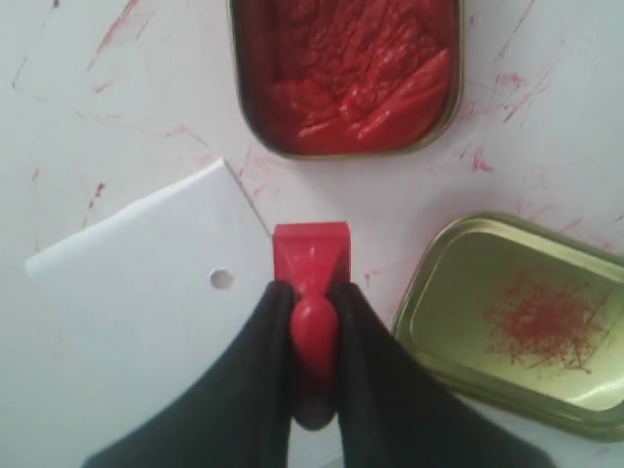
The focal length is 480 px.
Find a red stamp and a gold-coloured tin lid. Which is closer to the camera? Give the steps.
Red stamp: at (310, 266), depth ≈ 11.6 cm
Gold-coloured tin lid: at (522, 327), depth ≈ 22.0 cm
Compare the depths: 11.6 < 22.0
Answer: red stamp
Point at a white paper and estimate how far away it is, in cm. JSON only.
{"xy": [156, 323], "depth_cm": 22.1}
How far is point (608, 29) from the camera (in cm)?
19.9
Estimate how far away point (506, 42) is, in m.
0.200
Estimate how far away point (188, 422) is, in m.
0.068
